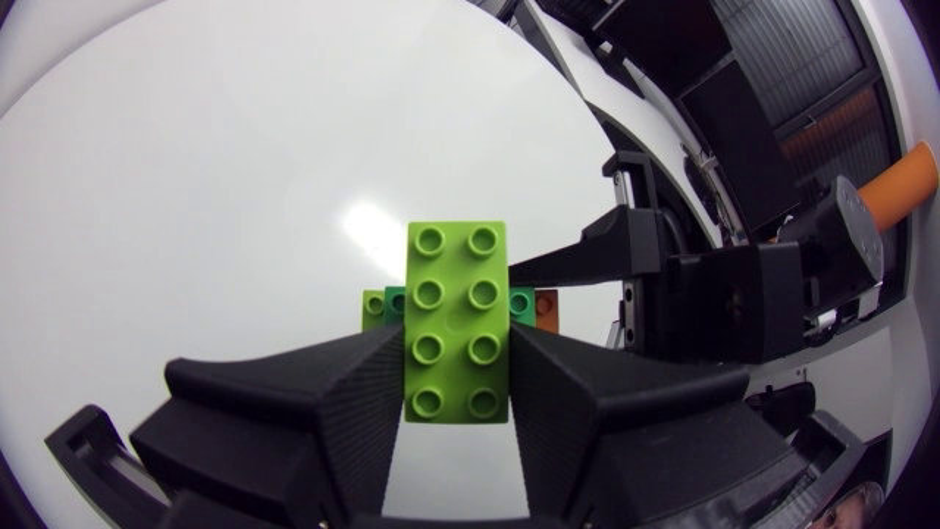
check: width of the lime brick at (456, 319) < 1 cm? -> nope
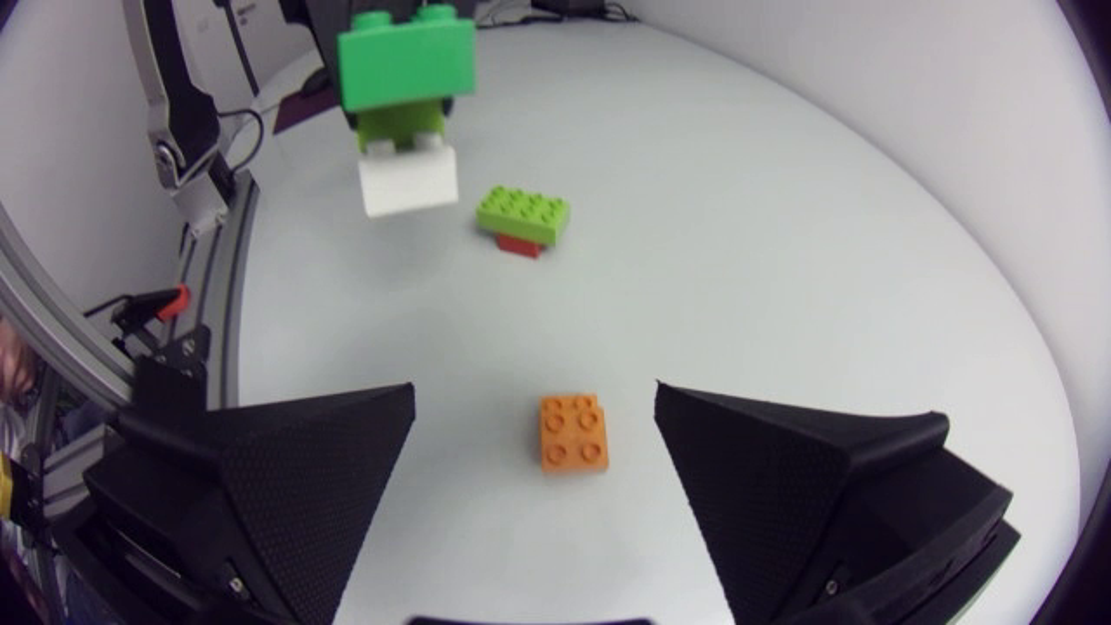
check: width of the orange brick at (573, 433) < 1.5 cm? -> nope
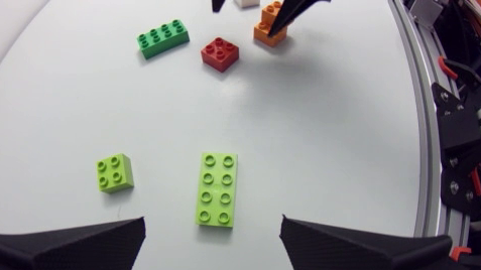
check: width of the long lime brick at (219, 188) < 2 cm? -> nope
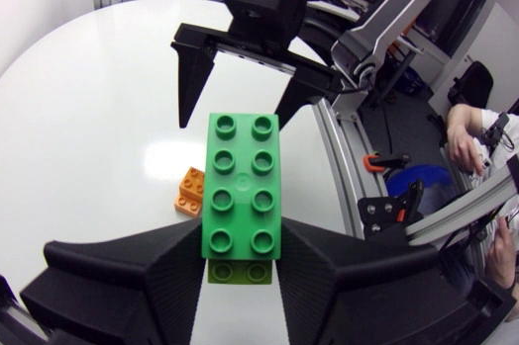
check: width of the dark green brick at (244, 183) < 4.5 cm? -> yep
